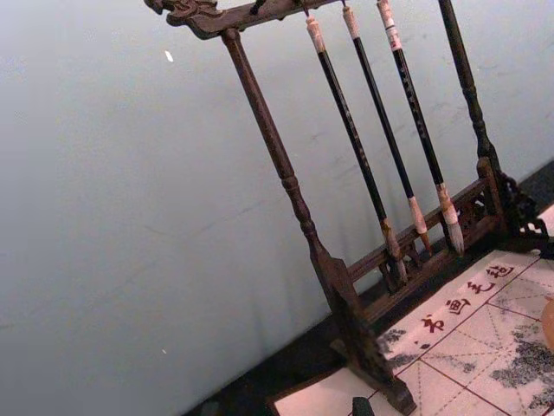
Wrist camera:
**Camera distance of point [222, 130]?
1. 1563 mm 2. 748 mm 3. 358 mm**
3

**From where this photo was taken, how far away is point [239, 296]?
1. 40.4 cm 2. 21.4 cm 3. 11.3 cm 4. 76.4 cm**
1

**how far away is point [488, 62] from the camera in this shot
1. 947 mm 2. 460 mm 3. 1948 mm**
2

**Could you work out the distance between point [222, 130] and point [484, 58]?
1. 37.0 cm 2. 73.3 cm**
1

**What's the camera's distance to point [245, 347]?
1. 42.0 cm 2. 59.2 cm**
1

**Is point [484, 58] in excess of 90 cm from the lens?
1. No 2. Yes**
1

